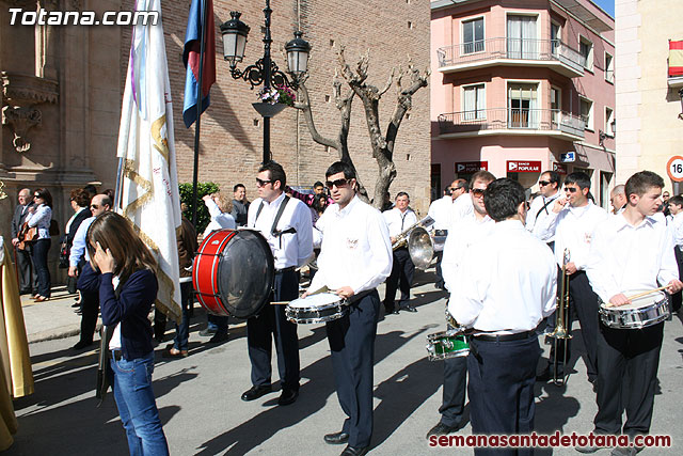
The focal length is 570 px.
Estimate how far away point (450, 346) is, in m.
3.516
